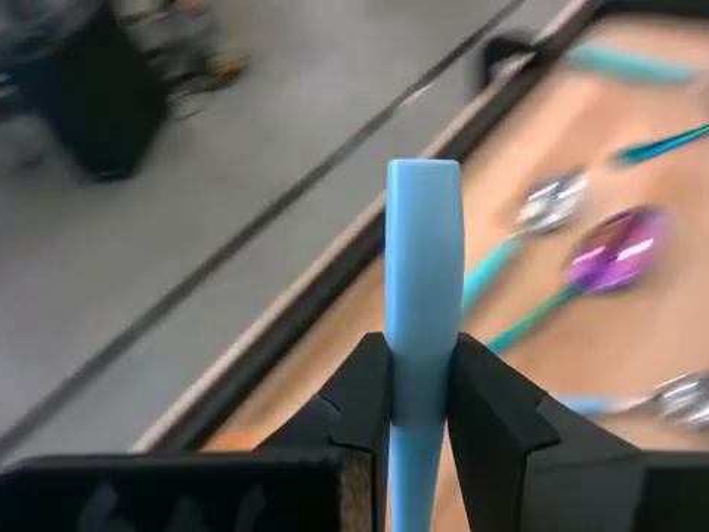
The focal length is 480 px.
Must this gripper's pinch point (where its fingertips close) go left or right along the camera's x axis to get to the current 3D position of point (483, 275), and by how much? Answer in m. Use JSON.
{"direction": "right", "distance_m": 0.074}

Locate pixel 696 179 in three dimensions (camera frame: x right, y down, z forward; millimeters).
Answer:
(255, -65, 345)

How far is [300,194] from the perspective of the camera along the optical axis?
5.851 ft

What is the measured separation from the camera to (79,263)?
71.16 inches

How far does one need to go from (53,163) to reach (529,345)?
103.66 inches

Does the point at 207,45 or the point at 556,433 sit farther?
the point at 207,45

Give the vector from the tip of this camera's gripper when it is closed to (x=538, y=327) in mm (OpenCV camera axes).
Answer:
(102, 19, 189)

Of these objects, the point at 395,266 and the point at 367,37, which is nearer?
the point at 395,266

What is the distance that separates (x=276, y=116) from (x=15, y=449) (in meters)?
1.572

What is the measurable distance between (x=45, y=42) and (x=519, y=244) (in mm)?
2117

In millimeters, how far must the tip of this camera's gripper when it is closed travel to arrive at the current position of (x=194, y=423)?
229

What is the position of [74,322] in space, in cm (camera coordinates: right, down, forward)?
(-92.8, 18.9, 161.4)

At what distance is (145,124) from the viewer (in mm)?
2214

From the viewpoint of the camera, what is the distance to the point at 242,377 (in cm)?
30.8

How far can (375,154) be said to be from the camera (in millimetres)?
1844

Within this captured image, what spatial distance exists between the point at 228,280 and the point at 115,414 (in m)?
0.504

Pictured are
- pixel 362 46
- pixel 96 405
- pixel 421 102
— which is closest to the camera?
pixel 96 405

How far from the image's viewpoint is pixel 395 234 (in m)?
0.090

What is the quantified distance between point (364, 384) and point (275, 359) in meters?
0.254

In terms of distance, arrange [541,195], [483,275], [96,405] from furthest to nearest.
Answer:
[96,405] → [541,195] → [483,275]

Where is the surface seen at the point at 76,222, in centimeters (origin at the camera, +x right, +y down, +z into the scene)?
(-113.8, -17.8, 199.2)

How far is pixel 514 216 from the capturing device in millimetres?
363

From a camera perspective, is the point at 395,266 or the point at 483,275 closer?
the point at 395,266

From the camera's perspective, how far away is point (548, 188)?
0.351 metres

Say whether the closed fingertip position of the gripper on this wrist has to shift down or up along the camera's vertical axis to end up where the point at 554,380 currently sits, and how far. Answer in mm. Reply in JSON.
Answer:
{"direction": "down", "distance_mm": 47}

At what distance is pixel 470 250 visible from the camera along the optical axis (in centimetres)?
35.2

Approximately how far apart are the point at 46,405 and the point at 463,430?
1.661m
